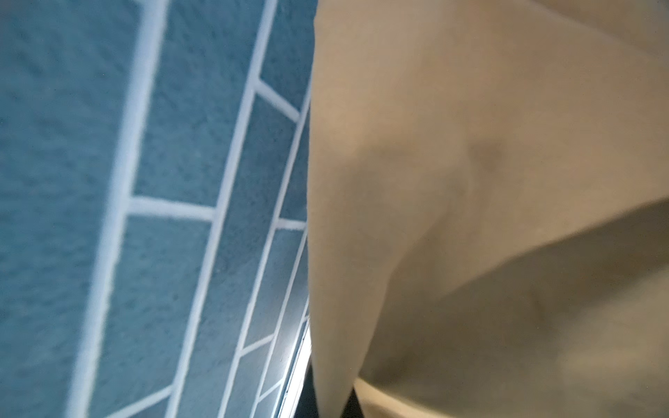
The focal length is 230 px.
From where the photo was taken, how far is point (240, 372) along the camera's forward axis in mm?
183

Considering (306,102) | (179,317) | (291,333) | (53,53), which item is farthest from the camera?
(291,333)

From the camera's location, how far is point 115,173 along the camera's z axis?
0.282 ft

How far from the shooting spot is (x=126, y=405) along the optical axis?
0.376 ft

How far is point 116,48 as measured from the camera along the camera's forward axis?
0.08 meters

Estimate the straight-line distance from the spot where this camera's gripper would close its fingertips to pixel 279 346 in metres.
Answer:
0.14

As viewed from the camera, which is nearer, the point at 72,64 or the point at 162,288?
the point at 72,64

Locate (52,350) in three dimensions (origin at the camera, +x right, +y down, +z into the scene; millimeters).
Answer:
(-101, 42, 86)

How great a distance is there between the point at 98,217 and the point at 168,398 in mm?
106

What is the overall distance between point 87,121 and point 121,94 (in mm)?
13

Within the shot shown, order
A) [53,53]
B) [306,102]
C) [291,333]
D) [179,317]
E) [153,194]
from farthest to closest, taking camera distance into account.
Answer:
[291,333], [306,102], [179,317], [153,194], [53,53]

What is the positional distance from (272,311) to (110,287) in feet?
0.38

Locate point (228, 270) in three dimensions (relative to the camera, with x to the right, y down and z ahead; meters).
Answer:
(-0.059, 0.025, 0.142)

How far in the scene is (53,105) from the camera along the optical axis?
70 millimetres

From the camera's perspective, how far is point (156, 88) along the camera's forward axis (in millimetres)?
88

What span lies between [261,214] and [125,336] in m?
0.08

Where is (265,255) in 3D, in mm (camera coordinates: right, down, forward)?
(-43, 20, 164)

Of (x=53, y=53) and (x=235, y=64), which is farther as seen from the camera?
(x=235, y=64)

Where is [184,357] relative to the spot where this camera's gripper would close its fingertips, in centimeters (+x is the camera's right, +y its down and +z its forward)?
(-8.1, 1.9, 4.0)

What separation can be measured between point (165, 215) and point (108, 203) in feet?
0.06

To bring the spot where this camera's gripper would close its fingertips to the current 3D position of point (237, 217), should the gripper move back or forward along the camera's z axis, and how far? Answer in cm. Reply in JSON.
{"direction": "forward", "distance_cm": 4.1}

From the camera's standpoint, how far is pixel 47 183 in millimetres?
73

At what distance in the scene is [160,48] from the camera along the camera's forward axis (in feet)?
0.28

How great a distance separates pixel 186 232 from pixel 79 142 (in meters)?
0.05

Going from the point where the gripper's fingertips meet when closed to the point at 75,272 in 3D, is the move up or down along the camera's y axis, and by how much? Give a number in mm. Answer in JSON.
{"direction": "up", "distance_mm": 35}

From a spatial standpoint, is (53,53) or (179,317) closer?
(53,53)

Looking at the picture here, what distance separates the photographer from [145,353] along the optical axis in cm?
11.5
